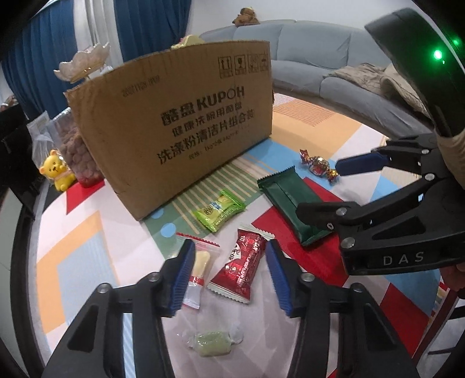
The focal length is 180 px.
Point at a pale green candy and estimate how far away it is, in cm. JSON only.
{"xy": [214, 342], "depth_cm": 9.5}
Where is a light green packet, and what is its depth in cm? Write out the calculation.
Pixel: (218, 209)
Endpoints: (201, 224), (235, 196)
Apparent size = √((235 - 201)² + (224 - 196)²) = 44 px
Real size ≈ 4.5 cm
Depth = focal length · real size / apparent size = 180 · 4.5 / 44 = 18.4 cm
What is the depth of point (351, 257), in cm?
6.5
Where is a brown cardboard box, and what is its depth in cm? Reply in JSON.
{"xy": [180, 121], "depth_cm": 15.2}
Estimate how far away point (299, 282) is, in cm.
7.1
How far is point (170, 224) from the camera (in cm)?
18.0
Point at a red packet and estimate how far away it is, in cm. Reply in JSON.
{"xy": [241, 264], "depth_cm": 12.6}
